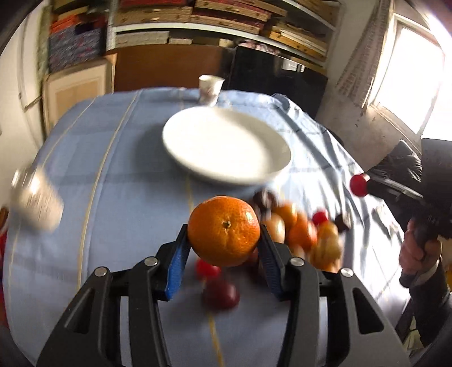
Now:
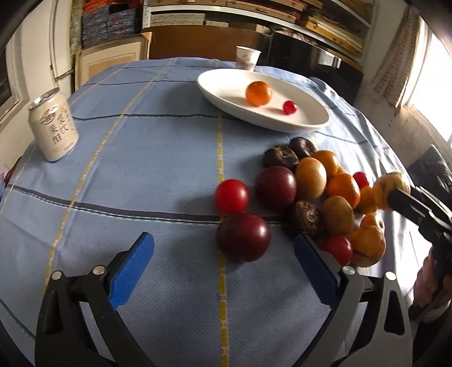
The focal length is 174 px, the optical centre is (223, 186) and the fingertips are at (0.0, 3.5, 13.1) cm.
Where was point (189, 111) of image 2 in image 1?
[160, 168]
